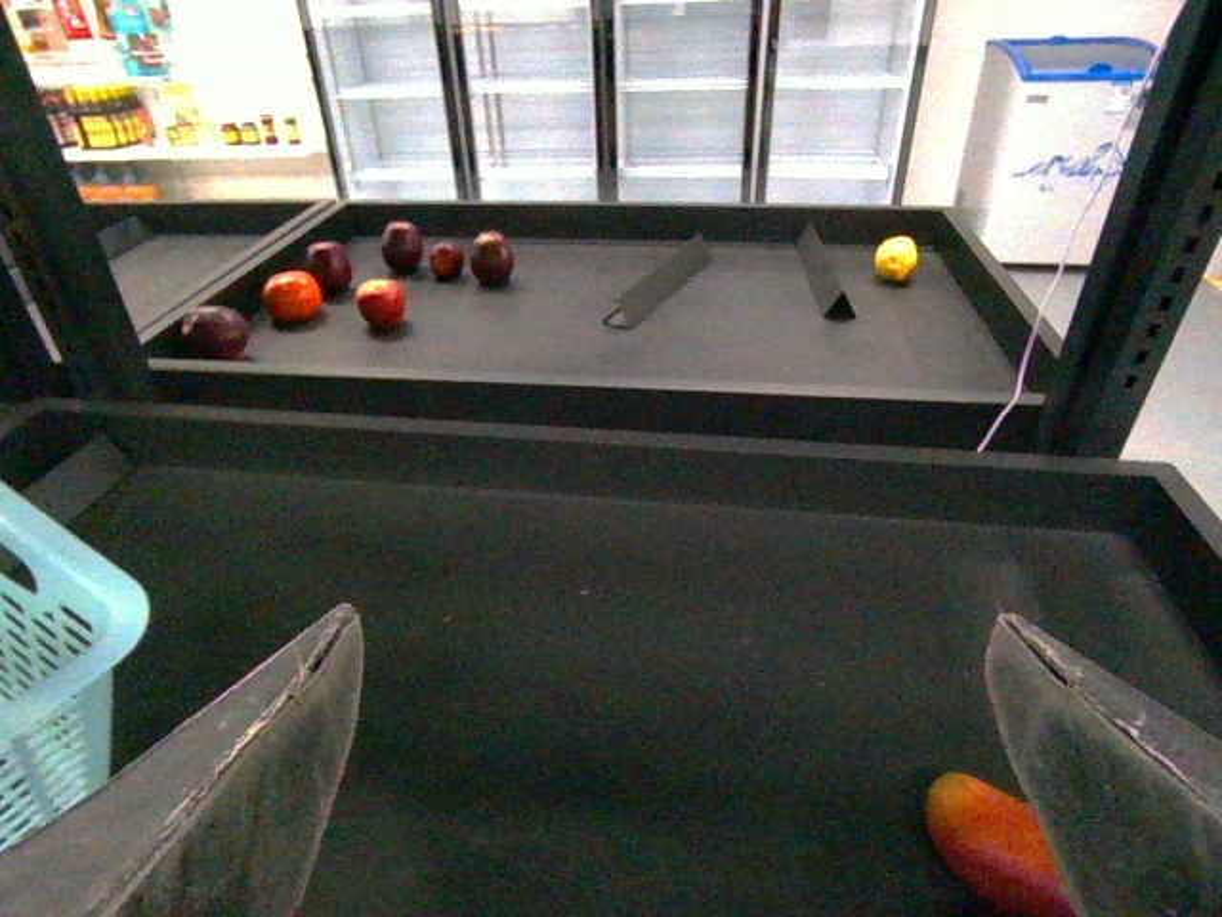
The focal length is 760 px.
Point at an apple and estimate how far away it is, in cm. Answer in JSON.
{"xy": [379, 297], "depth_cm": 115.8}
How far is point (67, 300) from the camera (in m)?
0.815
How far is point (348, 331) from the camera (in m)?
1.165
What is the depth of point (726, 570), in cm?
71.4
